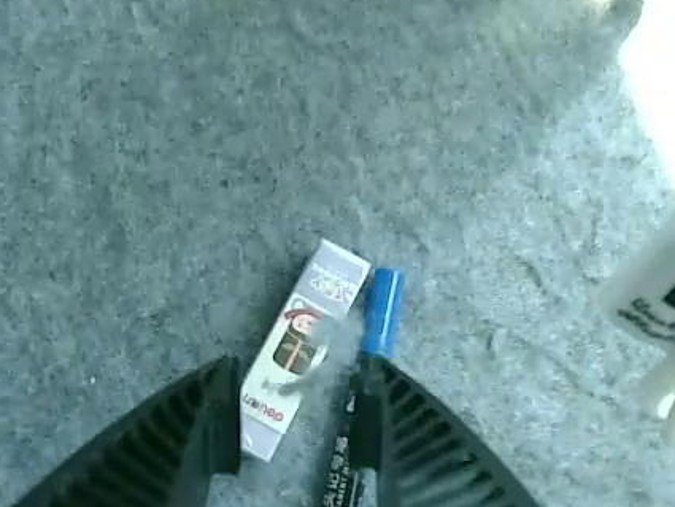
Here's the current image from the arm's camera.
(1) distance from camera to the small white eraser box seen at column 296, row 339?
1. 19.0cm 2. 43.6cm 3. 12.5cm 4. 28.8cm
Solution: 1. 19.0cm
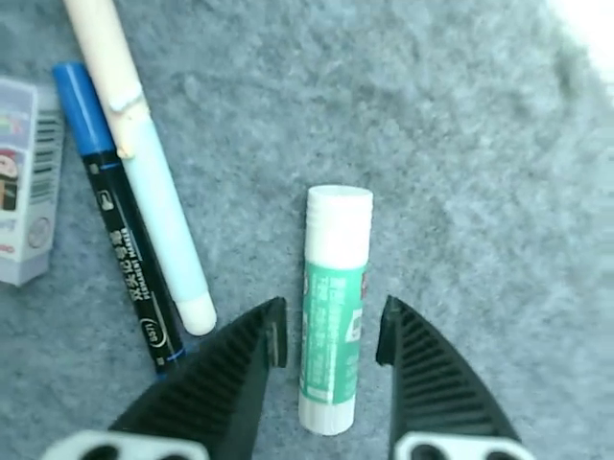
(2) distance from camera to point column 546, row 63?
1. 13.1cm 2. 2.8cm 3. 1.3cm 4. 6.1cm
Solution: 1. 13.1cm
